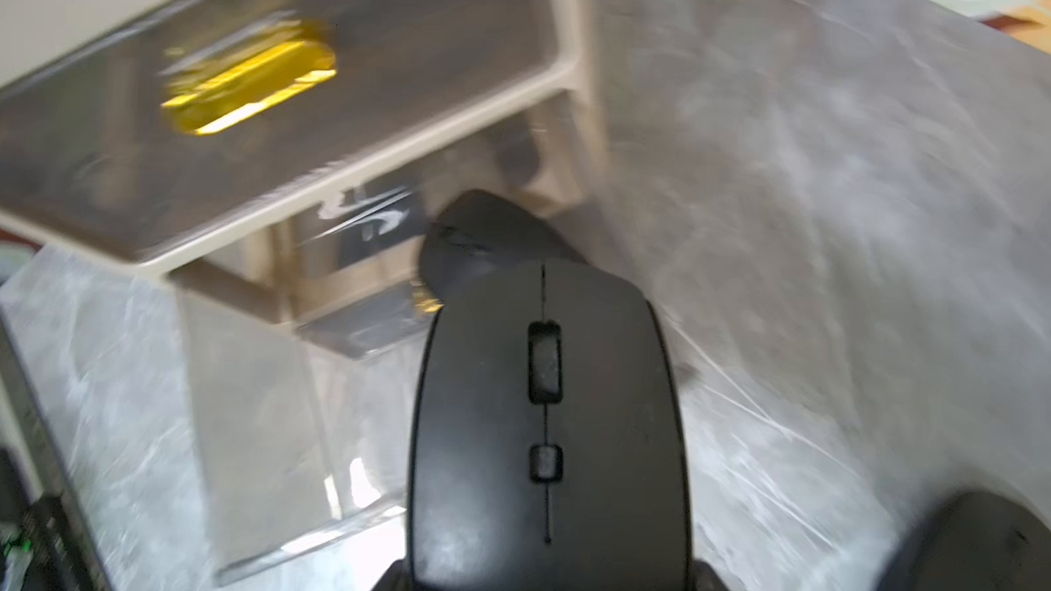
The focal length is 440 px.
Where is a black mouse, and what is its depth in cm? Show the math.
Location: (551, 550)
Edges: (409, 494), (687, 494)
Span in pixels = 687 - 409 = 278 px
Real span ≈ 5.3 cm
Depth = focal length * real span / span in pixels = 440 * 5.3 / 278 = 8.4 cm
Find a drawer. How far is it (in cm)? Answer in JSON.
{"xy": [73, 150], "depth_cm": 13.0}
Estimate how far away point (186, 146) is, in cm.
14.3
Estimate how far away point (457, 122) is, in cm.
16.8
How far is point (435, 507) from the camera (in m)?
0.08
